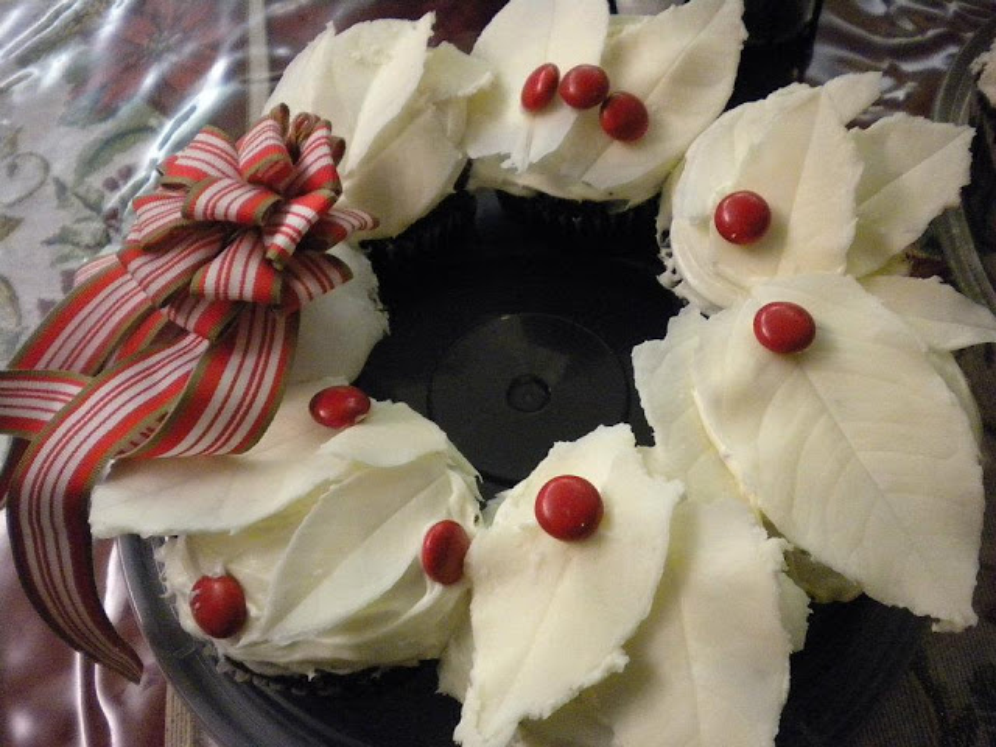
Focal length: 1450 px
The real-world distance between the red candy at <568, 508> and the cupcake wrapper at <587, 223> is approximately 11.4 centimeters.
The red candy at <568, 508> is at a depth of 28.1 centimeters.
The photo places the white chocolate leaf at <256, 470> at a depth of 30.1 centimeters.
